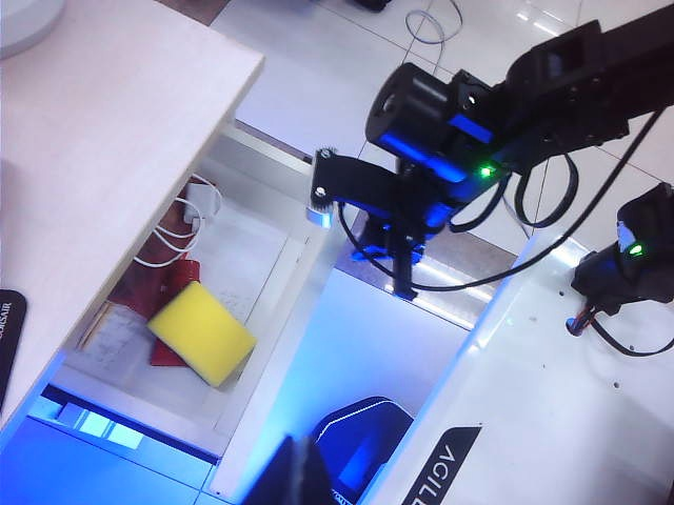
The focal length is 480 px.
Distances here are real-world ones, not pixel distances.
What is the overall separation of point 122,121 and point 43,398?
290 millimetres

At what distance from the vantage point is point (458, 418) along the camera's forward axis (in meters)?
0.434

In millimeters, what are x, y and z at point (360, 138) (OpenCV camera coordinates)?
(47, -373, 1539)

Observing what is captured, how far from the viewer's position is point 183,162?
0.470 meters

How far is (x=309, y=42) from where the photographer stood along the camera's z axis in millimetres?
1653

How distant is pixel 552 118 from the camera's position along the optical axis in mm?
296

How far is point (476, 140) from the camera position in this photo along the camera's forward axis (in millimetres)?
331

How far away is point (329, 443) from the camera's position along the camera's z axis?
1.029m

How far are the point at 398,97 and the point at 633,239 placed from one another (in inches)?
10.49

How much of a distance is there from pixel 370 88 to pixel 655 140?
113.3 cm

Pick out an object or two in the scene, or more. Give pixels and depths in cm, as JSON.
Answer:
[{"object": "cleaning sponge", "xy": [202, 332], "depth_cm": 52.2}, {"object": "drawer", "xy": [288, 351], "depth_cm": 52.3}]

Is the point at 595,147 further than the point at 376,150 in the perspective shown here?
Yes

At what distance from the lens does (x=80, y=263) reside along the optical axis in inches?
15.99

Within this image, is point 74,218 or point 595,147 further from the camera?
point 595,147

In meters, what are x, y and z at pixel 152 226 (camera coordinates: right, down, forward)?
(-0.182, -0.025, 0.449)

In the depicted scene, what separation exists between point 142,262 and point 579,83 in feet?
1.550

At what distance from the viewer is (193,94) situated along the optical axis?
1.659 ft

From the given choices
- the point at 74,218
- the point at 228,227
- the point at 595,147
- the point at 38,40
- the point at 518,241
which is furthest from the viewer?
the point at 595,147
